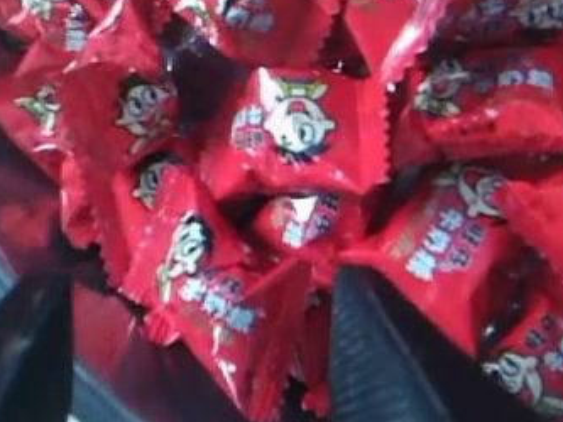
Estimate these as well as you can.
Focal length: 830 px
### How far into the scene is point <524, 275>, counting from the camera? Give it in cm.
around 16.2 cm

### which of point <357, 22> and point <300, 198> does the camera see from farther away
point <300, 198>

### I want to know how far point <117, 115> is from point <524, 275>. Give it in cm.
around 8.1 cm

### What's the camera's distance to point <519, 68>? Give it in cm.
around 14.8 cm

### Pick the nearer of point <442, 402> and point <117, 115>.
point <442, 402>

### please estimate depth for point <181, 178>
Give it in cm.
around 16.6 cm

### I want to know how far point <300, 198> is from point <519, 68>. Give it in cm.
around 4.7 cm

